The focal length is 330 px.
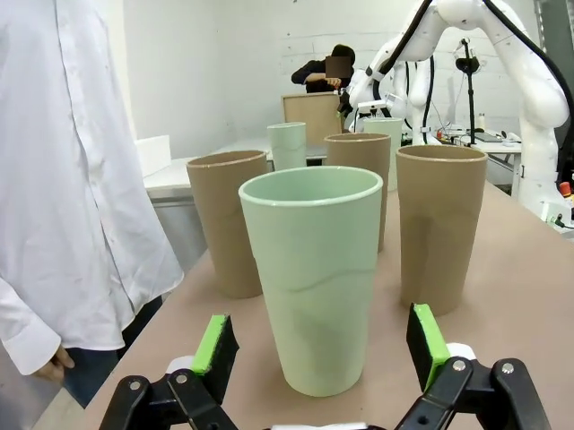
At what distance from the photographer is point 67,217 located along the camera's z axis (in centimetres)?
42.2

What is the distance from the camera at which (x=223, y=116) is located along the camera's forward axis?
318.0cm

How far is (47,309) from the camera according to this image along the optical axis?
400mm

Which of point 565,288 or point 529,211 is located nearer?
point 565,288

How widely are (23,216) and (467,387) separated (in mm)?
521

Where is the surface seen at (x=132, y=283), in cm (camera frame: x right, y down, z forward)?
(-28.9, 11.8, 55.3)

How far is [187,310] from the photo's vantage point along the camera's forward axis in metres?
0.350

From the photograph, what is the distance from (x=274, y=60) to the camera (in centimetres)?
323.7

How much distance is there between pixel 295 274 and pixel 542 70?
0.803 m

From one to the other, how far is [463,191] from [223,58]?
351.2 cm

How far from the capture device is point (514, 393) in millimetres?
66

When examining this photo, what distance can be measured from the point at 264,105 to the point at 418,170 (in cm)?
339.2

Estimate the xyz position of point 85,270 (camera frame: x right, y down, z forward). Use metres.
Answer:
(-0.320, 0.079, 0.445)

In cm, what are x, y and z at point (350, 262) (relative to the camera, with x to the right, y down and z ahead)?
(3.5, 2.4, 17.7)

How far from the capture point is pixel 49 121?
0.383 metres

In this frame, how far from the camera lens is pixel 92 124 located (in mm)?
465

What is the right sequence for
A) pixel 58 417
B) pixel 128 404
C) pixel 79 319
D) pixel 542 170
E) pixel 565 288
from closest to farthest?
pixel 128 404 → pixel 565 288 → pixel 79 319 → pixel 542 170 → pixel 58 417

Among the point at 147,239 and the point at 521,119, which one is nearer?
the point at 147,239

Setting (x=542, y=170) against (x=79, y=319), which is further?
(x=542, y=170)

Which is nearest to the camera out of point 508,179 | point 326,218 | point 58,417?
point 326,218

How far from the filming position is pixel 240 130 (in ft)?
11.341

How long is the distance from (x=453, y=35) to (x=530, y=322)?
3.270 meters

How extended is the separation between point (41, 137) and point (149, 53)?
1.796 m
